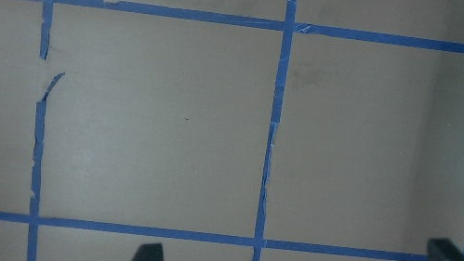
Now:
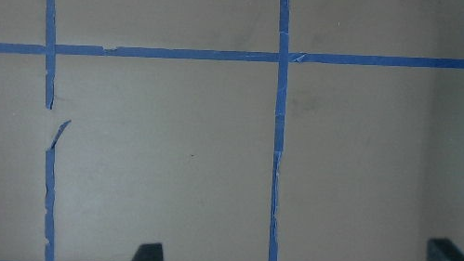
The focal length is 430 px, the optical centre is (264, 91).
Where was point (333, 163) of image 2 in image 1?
[329, 139]
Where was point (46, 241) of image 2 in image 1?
[32, 194]
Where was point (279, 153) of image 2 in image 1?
[275, 124]
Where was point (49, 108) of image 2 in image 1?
[43, 58]
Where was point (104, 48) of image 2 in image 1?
[104, 1]
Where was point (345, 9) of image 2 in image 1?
out of view
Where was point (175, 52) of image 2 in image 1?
[177, 11]
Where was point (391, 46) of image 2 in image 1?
[399, 25]
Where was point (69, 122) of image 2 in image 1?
[62, 74]
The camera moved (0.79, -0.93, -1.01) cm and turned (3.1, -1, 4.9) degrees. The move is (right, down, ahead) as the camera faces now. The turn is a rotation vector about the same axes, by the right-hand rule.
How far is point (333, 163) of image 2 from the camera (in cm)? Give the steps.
Match in image 1: (329, 139)
Lens distortion: small
With the camera's turn undone = (329, 139) rotated by (-3.1, 1, -4.9) degrees = (342, 157)
Shift in x = 342 - 333 = 9 px, too small to triangulate
Depth by eye ≈ 47.0 cm
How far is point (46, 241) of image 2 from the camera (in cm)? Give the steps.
Match in image 1: (32, 194)
Lens distortion: small
With the camera's turn undone = (32, 194) rotated by (-3.1, 1, -4.9) degrees = (49, 237)
Shift in y = 237 - 241 = -4 px, too small to triangulate
Depth by eye ≈ 47.1 cm
